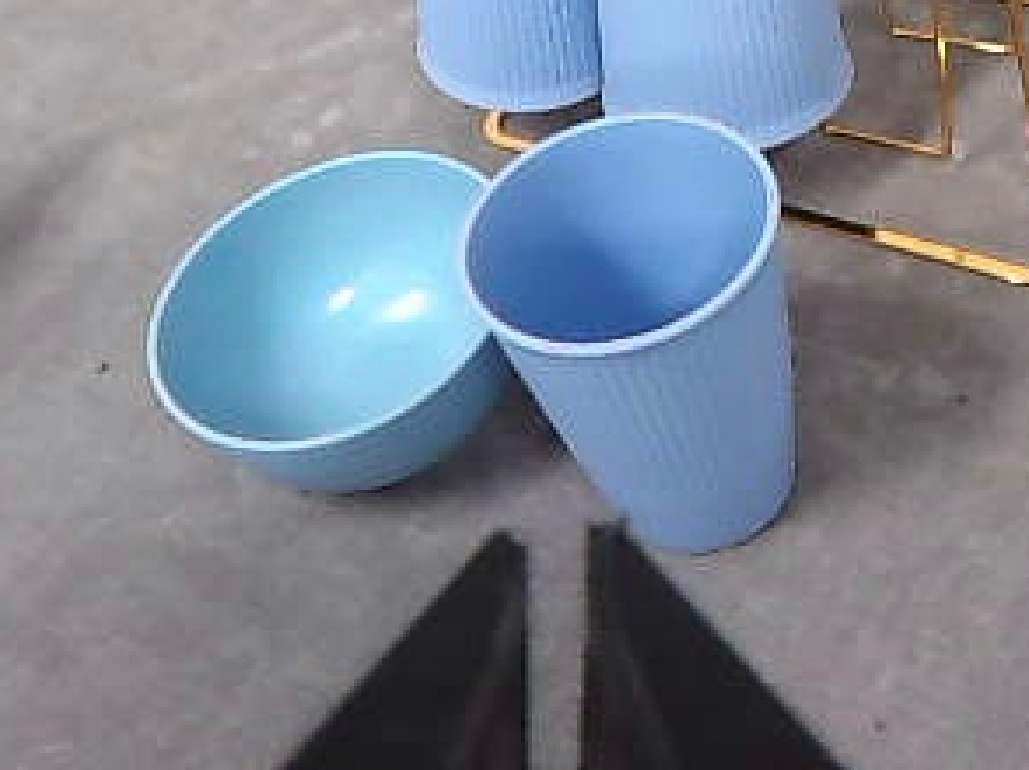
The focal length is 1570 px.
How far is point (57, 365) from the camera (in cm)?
57.6
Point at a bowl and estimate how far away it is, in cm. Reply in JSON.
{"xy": [323, 351], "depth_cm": 52.4}
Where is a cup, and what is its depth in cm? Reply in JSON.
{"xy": [617, 253], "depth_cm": 43.7}
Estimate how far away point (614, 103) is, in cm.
51.6
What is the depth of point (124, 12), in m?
0.74
